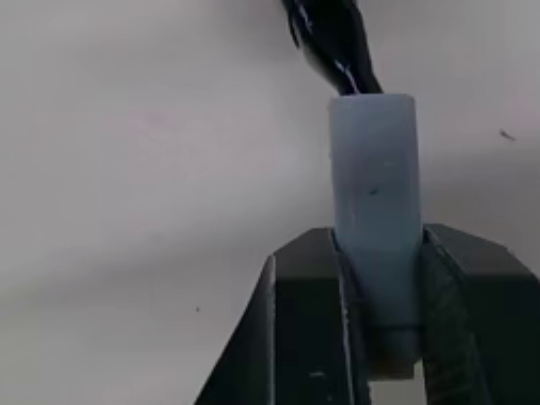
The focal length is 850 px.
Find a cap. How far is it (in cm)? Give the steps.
Position in the image: (370, 190)
Edge pixels: (373, 95), (384, 378)
Span in the image = √((384 − 373)² + (378 − 95)²) = 283 px
Actual span ≈ 3.3 cm
Depth = focal length × actual span / span in the image = 850 × 3.3 / 283 = 9.9 cm
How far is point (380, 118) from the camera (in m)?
0.099
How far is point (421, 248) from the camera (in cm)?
9.3
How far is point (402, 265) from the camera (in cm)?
9.3
